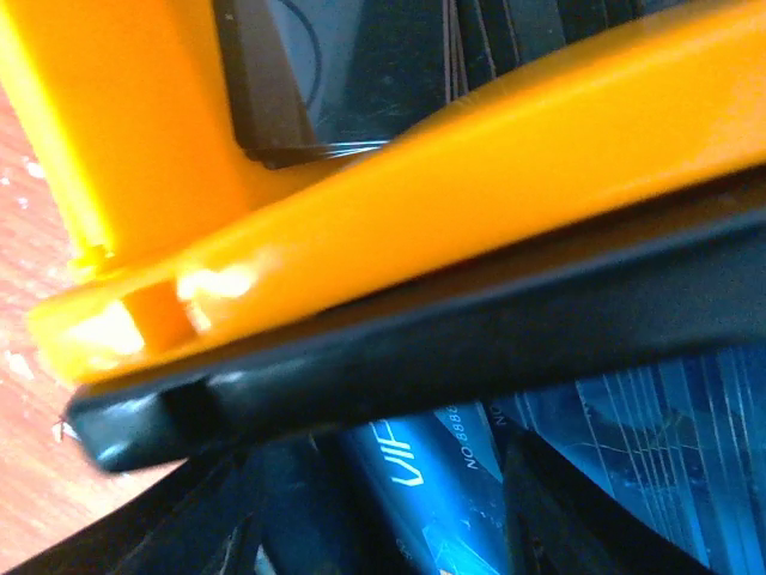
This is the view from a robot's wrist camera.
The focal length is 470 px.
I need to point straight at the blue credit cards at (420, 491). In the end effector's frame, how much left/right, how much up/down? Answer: Right: 0.8 cm, down: 2.7 cm.
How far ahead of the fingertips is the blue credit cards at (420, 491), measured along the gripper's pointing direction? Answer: ~1.1 cm.
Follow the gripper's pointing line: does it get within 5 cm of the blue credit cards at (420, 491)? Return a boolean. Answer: True
